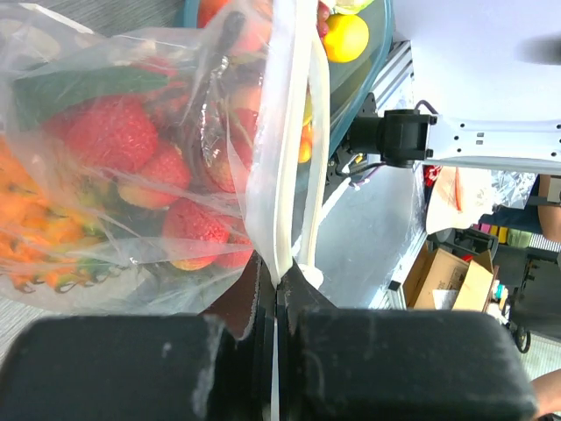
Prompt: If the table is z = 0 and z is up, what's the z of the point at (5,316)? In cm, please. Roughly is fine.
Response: about 0 cm

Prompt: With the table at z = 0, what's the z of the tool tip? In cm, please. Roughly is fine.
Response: about 23 cm

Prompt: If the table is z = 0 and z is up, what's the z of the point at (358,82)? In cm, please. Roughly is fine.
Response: about 6 cm

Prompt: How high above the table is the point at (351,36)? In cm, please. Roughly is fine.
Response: about 6 cm

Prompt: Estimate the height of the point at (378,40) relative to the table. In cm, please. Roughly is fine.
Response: about 7 cm

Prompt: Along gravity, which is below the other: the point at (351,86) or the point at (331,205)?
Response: the point at (331,205)

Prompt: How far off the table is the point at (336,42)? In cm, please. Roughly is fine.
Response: about 5 cm

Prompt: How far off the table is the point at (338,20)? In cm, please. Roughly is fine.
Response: about 5 cm

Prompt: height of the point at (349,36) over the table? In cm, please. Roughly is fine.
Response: about 6 cm

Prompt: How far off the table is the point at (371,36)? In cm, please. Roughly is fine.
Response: about 6 cm

